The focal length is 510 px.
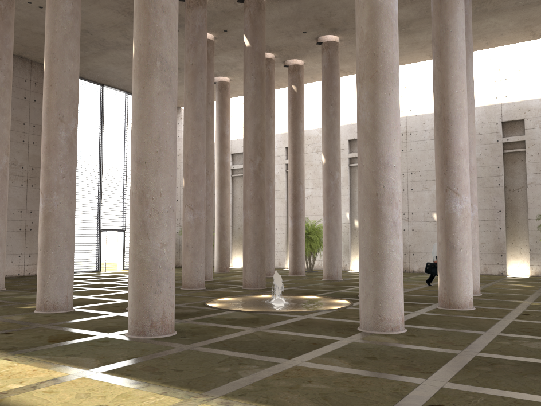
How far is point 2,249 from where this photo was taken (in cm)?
1727

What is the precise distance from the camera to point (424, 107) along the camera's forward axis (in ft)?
87.0

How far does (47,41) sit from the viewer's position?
39.8 feet

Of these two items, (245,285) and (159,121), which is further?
(245,285)

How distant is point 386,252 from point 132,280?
176 inches

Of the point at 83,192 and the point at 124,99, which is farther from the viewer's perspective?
the point at 124,99

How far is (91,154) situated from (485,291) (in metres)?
21.2

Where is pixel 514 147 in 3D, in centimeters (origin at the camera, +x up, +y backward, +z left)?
(264, -2425, -1165)

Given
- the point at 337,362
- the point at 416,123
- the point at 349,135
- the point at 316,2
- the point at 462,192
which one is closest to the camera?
the point at 337,362

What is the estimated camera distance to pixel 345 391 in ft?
18.0

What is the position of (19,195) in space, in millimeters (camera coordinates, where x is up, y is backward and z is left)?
(367, -24162, 11905)

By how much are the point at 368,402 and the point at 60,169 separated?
30.9 feet

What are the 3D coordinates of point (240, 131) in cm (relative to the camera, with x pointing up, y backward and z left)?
(462, -3293, 195)

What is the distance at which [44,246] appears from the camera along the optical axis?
38.4 ft

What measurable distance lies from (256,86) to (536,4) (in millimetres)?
11100

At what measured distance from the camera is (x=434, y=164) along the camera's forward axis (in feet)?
85.5

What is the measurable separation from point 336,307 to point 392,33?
256 inches

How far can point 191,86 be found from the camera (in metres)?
17.8

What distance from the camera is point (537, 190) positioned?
23.4m

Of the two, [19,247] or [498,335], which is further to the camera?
[19,247]

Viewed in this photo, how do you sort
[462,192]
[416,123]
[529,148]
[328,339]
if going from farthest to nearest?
[416,123], [529,148], [462,192], [328,339]

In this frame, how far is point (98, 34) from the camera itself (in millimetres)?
21832

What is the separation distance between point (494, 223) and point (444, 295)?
13.8 meters
